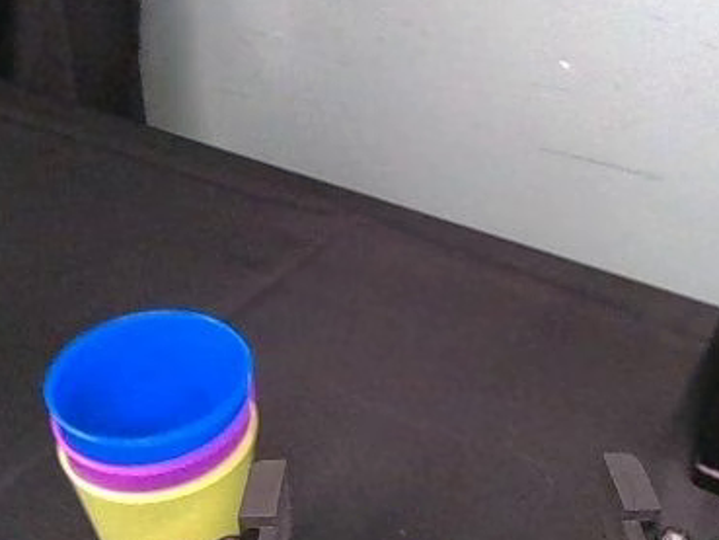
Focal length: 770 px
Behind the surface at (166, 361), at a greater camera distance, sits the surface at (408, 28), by 51.3 cm.
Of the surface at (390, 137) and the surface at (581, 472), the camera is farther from the surface at (390, 137).
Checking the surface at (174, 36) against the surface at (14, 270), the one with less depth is the surface at (14, 270).
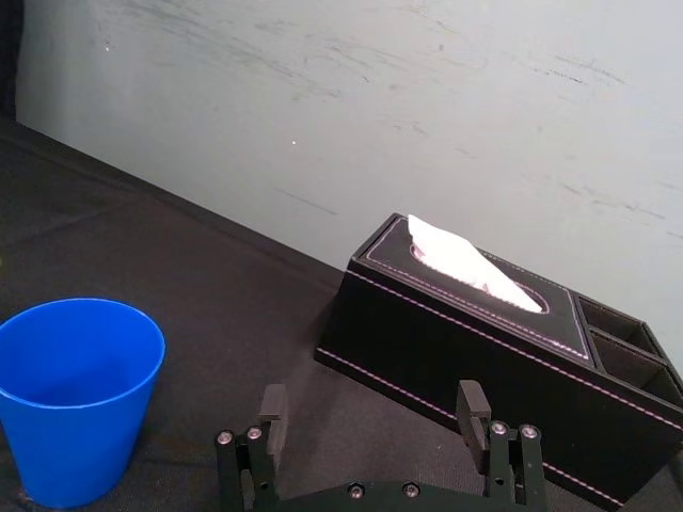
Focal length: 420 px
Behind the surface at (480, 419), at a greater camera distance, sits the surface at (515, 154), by 44.1 cm.
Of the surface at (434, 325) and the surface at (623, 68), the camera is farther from the surface at (623, 68).
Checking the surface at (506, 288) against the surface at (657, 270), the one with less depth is the surface at (506, 288).
